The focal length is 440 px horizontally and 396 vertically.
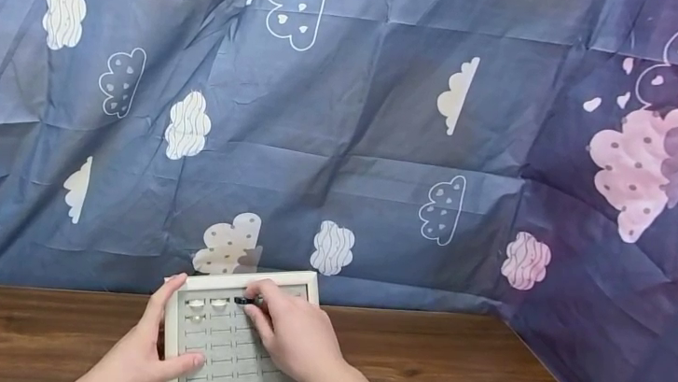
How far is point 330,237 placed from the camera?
2.731 ft

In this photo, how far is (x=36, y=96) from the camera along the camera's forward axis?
1.958ft

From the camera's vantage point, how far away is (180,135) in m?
0.681

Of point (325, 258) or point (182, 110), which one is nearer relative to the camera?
point (182, 110)

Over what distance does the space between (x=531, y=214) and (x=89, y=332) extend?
2.517 ft

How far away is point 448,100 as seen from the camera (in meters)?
0.776

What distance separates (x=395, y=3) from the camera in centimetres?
64.8

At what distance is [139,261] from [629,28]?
83.5 cm

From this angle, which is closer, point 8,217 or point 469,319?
point 8,217

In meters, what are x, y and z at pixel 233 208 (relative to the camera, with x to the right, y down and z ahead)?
(-0.184, 0.035, 0.757)

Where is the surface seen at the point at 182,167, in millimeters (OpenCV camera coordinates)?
(-257, -41, 697)

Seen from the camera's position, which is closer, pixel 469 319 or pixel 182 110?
pixel 182 110

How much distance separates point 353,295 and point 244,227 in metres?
0.269

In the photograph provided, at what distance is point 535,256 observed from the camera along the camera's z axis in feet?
2.847

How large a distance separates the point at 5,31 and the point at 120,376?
53.2 centimetres

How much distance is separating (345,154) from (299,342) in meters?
0.370

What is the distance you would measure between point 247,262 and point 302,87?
376mm

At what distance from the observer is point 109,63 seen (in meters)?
0.570

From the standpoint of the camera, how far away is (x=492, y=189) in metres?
0.837

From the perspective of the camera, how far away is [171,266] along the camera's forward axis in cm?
79.6

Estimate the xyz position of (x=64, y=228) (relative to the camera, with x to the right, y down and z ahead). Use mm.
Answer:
(-477, 78, 704)
